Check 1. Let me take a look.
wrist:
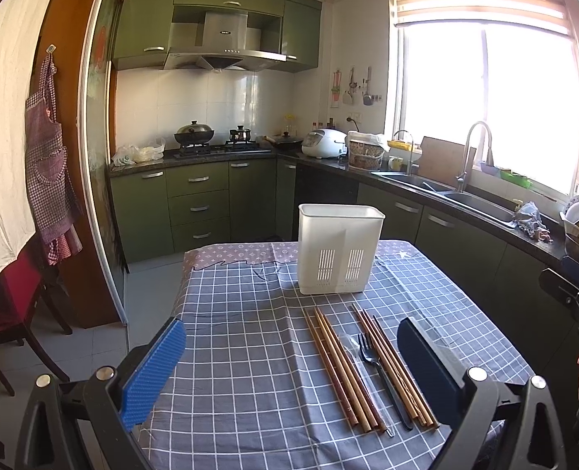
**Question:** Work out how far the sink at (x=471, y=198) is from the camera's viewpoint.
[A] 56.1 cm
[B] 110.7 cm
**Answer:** B

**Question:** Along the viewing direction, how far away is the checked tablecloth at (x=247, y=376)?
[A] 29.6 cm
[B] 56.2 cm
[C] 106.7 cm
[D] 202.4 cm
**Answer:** A

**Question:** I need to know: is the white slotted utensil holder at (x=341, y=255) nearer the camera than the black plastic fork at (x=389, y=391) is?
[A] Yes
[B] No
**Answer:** B

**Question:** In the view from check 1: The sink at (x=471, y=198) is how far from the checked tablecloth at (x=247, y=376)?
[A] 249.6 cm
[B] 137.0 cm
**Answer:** B

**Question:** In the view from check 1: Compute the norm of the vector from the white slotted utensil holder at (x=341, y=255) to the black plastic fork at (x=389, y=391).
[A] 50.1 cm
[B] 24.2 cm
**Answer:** B

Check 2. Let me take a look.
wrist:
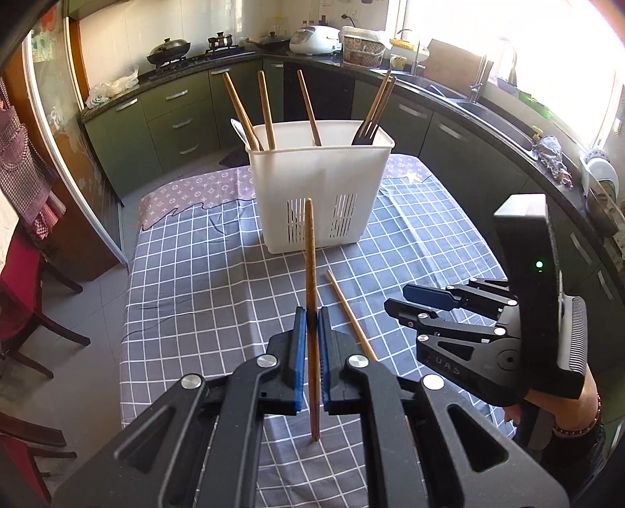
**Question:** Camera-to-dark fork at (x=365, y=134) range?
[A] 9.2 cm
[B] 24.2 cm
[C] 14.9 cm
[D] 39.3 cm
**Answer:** B

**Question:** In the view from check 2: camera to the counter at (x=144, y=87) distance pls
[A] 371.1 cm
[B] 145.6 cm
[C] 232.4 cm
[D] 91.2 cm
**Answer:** D

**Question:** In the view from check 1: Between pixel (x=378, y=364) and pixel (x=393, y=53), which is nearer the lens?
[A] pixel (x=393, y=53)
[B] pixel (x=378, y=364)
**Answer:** B

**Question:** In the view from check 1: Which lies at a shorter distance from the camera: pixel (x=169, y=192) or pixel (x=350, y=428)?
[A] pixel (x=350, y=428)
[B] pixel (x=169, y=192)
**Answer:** A

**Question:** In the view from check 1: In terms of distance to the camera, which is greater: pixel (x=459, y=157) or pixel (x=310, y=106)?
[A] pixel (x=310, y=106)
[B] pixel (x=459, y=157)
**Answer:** A

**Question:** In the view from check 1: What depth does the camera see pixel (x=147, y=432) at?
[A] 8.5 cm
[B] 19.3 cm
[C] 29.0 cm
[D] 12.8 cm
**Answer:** B

